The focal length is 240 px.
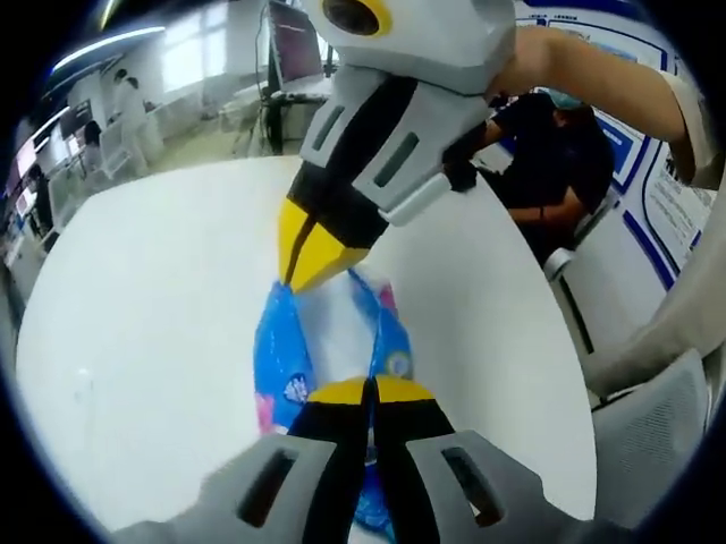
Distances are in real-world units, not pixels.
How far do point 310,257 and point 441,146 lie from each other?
75 mm

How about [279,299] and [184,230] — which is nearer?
[279,299]

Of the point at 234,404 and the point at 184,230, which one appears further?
the point at 184,230

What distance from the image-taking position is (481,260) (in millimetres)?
266

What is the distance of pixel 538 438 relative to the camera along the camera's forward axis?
0.13 m

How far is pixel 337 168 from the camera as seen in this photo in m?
0.10

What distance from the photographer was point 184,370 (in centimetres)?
14.7

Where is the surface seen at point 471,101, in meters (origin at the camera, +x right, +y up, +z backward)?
(0.038, 0.064, -0.068)

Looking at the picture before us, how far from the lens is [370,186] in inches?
3.65

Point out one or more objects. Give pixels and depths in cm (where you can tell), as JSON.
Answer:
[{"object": "white table", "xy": [137, 306]}, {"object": "soft blue pack", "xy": [284, 353], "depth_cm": 11.9}, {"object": "seated person", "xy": [556, 169], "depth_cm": 56.3}, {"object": "grey chair", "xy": [648, 441]}]

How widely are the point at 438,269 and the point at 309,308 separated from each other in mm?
139

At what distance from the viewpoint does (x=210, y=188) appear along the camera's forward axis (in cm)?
31.7

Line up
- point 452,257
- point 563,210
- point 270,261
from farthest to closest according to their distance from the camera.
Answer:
point 563,210 → point 452,257 → point 270,261

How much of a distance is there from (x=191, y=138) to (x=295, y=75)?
11.967 feet

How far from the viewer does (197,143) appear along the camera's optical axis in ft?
7.52

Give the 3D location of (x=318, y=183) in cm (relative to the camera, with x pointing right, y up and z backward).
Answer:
(-2.5, 4.0, -10.4)

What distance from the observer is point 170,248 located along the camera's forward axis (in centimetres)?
22.9

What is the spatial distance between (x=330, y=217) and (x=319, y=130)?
0.05 meters
